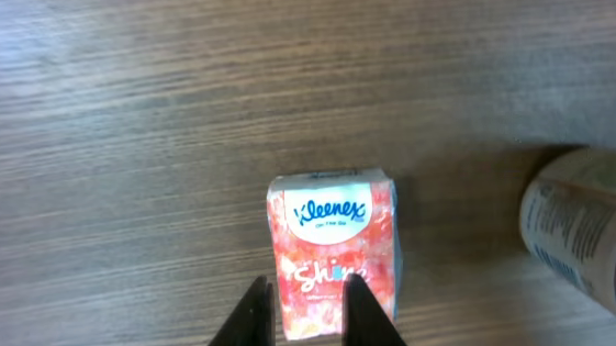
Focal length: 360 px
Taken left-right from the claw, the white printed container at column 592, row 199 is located 4 inches to the right.
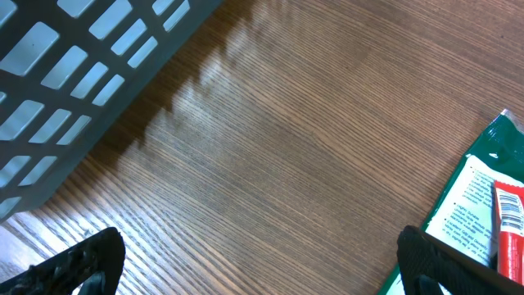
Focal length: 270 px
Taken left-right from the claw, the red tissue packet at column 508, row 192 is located 8 inches to the right.
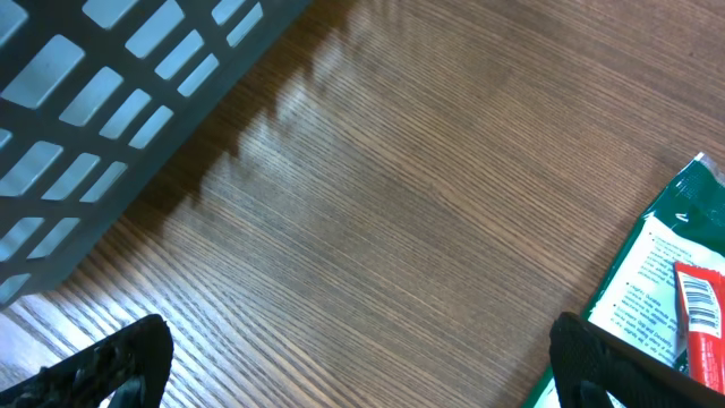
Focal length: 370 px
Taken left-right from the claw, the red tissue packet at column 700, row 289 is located 7 inches to the right.
